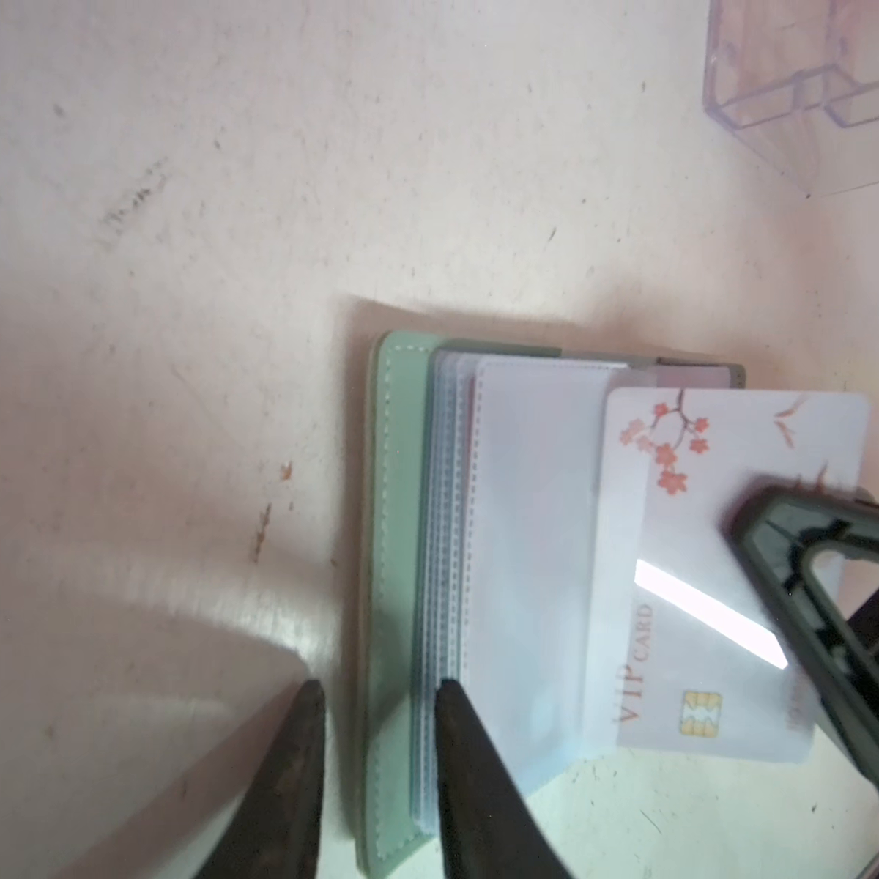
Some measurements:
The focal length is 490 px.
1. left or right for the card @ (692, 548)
Right.
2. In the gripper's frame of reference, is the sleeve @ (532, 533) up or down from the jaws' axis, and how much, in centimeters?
2 cm up.
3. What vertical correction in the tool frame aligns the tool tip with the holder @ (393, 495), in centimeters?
3 cm up.
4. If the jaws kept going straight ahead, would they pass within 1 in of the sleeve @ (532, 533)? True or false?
False.
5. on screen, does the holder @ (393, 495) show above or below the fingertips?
Above.
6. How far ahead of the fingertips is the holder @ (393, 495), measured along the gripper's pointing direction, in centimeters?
2 cm.
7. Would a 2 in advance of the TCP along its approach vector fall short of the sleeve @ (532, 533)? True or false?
False.
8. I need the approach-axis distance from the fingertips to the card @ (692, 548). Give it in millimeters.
29 mm.
